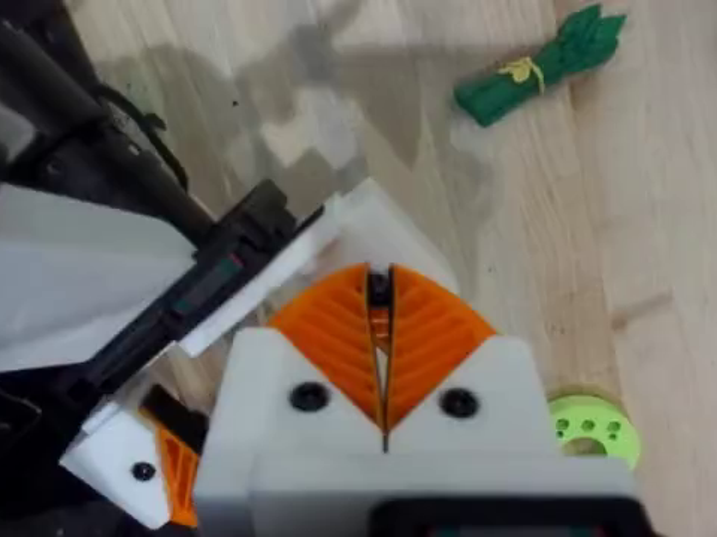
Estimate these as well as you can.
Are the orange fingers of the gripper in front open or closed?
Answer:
They are closed or very nearly closed, with just a thin gap between them.
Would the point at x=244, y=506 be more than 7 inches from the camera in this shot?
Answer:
no
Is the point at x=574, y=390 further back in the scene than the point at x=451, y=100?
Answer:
yes
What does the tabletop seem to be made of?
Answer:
Light-coloured wood
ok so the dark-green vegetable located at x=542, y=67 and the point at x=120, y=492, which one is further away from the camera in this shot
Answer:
the dark-green vegetable located at x=542, y=67
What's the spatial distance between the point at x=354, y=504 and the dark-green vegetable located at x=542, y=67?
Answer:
roughly 11.7 inches
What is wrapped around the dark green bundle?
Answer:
A yellow tie
